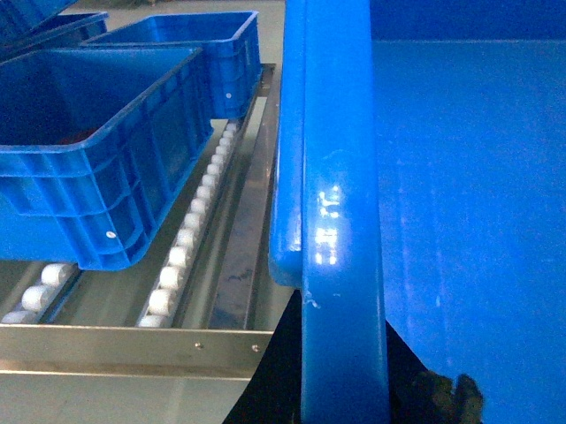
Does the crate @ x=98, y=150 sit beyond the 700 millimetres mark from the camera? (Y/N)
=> N
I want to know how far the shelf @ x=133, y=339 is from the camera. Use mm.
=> 361 millimetres
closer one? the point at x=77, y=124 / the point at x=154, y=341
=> The point at x=154, y=341
